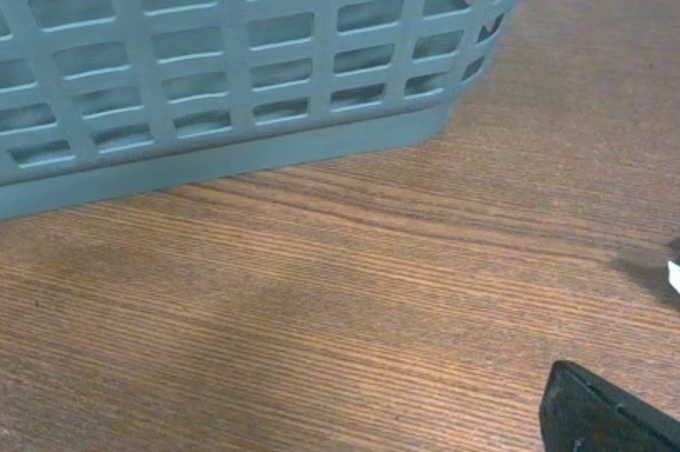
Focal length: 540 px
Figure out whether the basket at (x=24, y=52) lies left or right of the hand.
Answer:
left
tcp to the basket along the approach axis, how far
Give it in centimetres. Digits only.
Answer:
12.8
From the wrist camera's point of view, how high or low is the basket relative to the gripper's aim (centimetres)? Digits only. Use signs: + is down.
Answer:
-3.6
